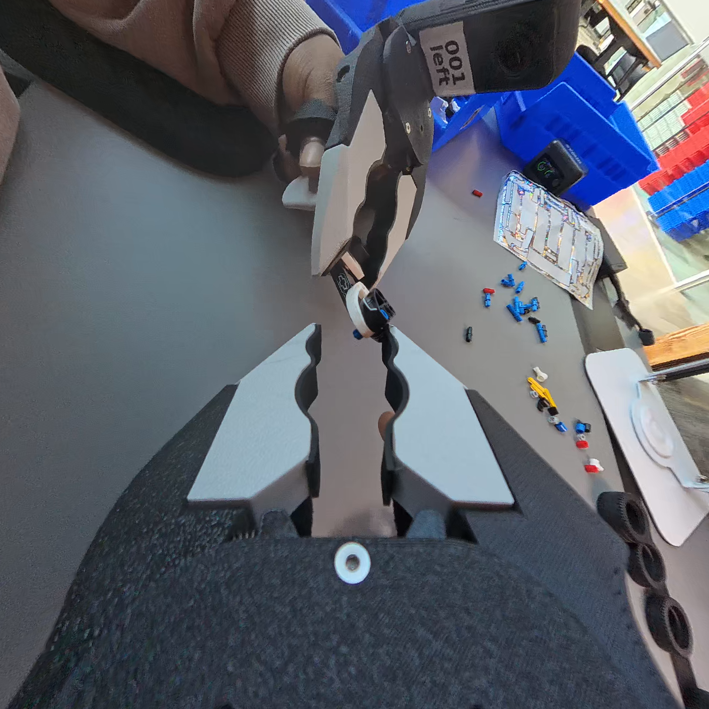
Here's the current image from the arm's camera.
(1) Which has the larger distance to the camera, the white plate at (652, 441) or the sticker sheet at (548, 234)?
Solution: The sticker sheet.
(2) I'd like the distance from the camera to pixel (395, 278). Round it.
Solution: Close to 0.28 meters.
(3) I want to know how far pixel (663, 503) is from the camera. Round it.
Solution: I'd estimate 0.34 meters.
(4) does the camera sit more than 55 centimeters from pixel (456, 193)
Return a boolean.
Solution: False
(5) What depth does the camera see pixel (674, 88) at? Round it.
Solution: Estimated at 3.69 meters.
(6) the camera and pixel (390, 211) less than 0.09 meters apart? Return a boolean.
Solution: False
